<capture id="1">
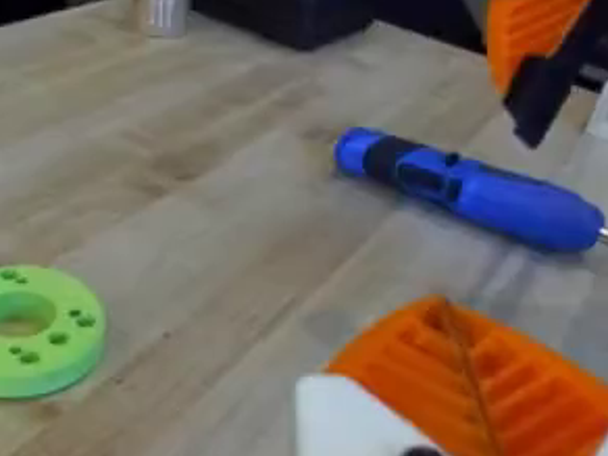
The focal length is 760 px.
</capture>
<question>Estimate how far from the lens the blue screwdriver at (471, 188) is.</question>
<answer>57.0 cm</answer>
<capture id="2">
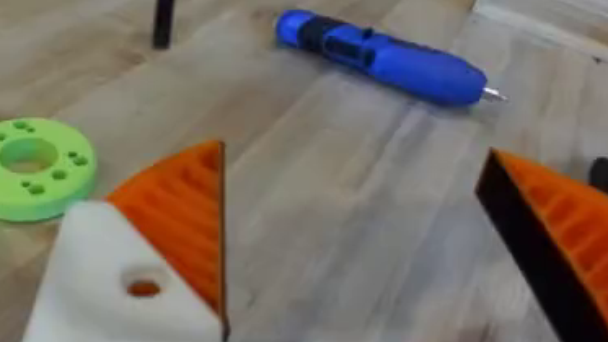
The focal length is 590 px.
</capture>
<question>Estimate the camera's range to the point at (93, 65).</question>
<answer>49.9 cm</answer>
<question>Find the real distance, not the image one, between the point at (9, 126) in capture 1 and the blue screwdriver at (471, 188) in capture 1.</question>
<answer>35.7 cm</answer>
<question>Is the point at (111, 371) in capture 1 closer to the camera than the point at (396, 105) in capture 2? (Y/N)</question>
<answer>Y</answer>
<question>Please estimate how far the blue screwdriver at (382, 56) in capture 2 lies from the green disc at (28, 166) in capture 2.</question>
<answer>33.7 cm</answer>
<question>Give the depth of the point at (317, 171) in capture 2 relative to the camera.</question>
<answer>45.6 cm</answer>
